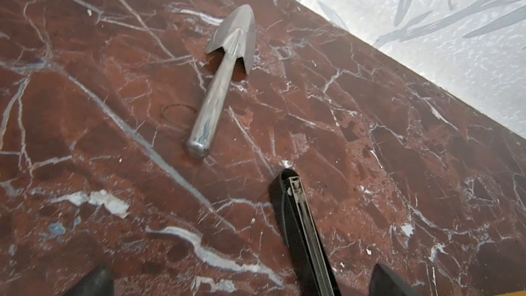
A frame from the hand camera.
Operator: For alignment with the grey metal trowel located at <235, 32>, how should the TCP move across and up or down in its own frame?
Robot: 0.3 cm left, 4.1 cm up
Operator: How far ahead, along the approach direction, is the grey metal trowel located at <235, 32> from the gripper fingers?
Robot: about 30.7 cm
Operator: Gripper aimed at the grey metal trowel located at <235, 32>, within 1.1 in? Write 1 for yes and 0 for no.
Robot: 0
